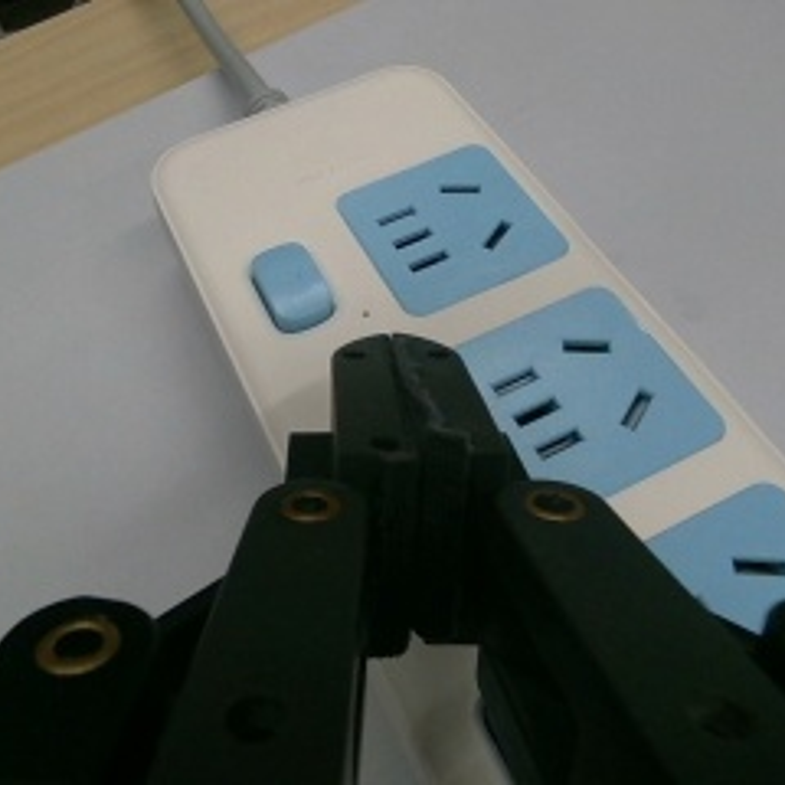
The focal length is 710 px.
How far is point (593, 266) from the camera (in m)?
0.130
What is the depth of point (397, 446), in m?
0.080
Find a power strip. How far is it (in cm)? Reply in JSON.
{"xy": [361, 217], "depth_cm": 14.0}
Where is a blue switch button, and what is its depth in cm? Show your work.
Position in the image: (296, 289)
Opposite edges: (263, 302), (318, 274)
Span in the image = √((318 − 263)² + (302 − 274)²) = 62 px
True span ≈ 1.1 cm
Depth = focal length × true span / span in the image = 710 × 1.1 / 62 = 12.6 cm
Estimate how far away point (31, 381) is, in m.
0.163
